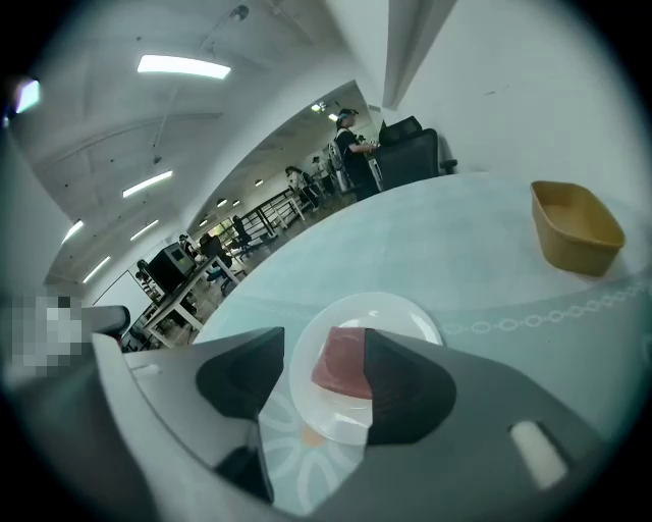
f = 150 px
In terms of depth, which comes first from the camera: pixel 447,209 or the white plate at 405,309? The white plate at 405,309
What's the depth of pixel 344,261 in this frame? 29.8 cm
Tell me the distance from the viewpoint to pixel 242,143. 274.6 cm
